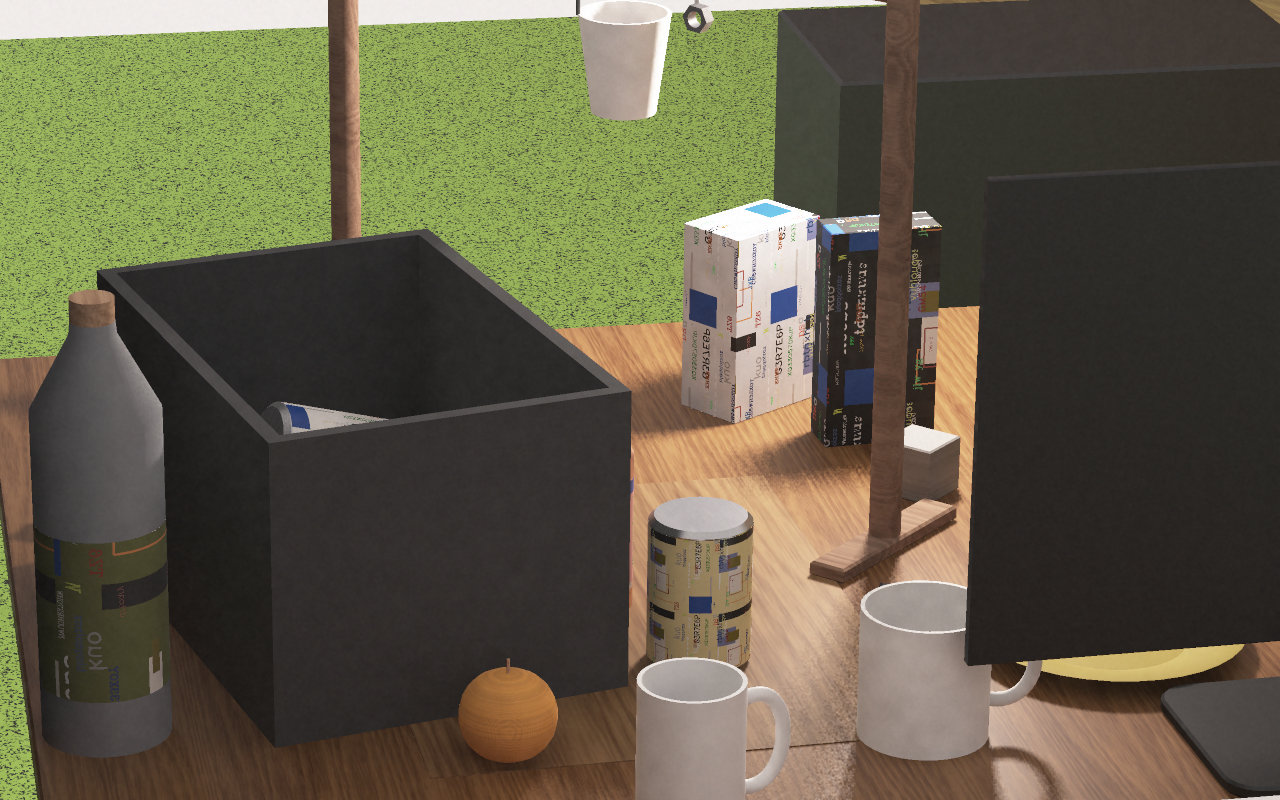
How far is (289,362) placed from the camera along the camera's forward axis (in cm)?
311.4

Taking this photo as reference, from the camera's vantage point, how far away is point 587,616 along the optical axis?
112.55 inches

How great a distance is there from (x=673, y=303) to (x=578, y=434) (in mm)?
3332

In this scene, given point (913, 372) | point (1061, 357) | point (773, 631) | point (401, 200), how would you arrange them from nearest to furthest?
point (1061, 357)
point (773, 631)
point (913, 372)
point (401, 200)

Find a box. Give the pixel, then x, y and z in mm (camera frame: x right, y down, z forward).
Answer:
(748,310), at (88, -72, 3352)

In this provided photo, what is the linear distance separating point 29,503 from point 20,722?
5.218ft

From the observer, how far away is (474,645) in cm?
282.9

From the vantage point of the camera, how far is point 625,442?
2.825 meters

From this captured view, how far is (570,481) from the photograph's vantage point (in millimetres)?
2818

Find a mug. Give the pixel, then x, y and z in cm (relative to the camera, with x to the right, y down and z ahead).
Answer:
(700, 731), at (3.8, 20.9, 261.5)

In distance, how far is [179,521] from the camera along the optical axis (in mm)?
2928

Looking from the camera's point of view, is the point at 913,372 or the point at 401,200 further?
the point at 401,200

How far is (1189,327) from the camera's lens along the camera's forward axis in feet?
8.828

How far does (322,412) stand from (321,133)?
390.5cm

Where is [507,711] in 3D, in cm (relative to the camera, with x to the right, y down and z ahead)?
(-8.8, 20.6, 273.9)

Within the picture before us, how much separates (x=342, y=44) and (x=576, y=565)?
2.082 feet

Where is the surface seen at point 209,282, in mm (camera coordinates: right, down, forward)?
(-318, -87, 3066)

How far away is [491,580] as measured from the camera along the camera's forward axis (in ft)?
9.244
